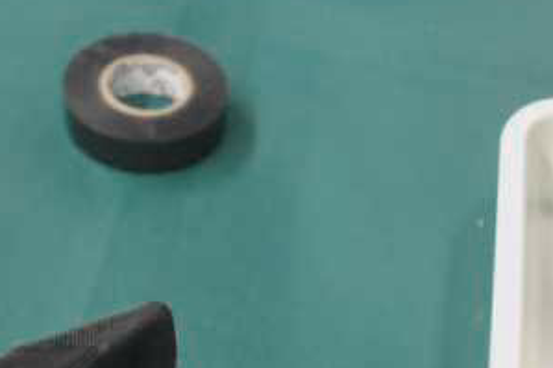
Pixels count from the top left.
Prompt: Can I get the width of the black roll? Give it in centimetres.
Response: Somewhere near 6.2 cm.

